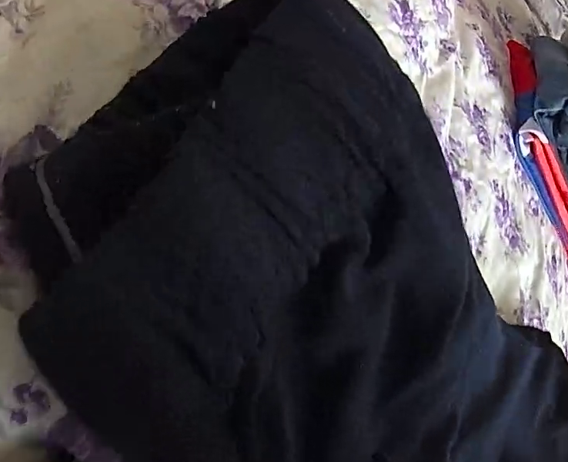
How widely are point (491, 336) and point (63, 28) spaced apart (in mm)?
246

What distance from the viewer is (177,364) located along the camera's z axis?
93 mm

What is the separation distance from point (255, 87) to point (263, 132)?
11mm

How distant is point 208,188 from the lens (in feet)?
0.328

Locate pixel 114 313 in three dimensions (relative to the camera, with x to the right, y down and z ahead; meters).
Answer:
(-0.033, 0.015, 0.088)

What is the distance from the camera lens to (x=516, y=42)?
47.7 centimetres

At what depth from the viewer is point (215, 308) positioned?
9.8 centimetres

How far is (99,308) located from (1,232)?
0.124ft

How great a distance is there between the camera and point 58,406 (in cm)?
9.8

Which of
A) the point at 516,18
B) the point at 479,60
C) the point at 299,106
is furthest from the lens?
the point at 516,18

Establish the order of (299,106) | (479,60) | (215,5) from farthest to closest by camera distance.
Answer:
(479,60)
(215,5)
(299,106)

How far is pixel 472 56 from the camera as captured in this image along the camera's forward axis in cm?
36.2

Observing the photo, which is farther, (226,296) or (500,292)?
(500,292)

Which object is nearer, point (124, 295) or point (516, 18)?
point (124, 295)

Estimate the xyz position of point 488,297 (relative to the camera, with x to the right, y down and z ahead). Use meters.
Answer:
(0.109, 0.030, 0.235)

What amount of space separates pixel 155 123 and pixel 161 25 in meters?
0.063

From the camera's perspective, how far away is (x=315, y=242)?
11.7 centimetres

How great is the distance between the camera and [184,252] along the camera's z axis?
95mm

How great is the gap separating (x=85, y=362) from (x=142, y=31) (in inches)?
4.41

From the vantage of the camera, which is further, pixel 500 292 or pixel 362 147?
pixel 500 292

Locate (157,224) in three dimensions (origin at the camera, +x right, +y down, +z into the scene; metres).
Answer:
(-0.025, -0.002, 0.094)

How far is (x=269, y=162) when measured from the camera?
0.108m

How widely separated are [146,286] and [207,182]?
0.026 meters
